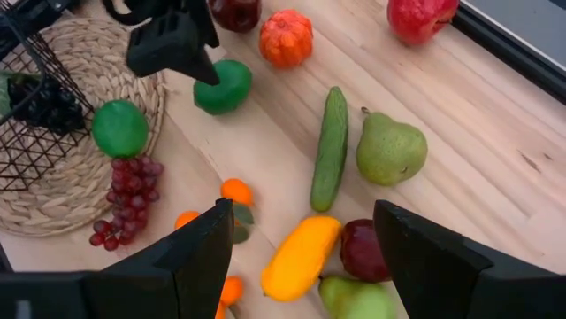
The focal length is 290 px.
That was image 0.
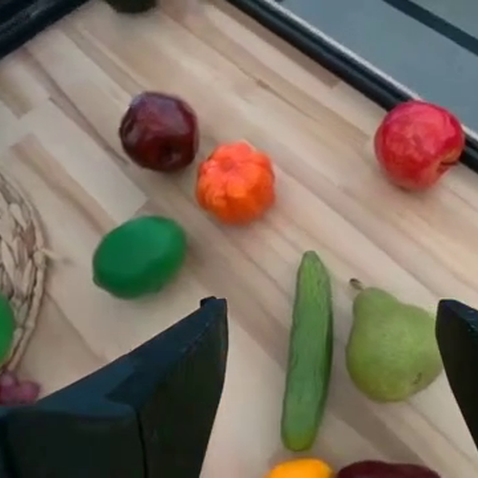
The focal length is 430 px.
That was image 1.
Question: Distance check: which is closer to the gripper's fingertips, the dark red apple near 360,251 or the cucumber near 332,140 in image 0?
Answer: The dark red apple

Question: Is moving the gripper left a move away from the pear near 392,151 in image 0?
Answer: Yep

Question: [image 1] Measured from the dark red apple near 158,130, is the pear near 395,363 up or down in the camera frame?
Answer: Down

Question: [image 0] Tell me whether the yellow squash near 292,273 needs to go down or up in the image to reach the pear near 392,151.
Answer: Up

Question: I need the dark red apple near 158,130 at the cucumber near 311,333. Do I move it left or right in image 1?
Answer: Right

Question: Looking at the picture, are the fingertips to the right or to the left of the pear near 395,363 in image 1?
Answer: Left

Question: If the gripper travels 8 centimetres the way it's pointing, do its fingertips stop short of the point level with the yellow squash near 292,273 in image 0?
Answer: Yep

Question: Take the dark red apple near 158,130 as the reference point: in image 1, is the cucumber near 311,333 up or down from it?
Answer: Down

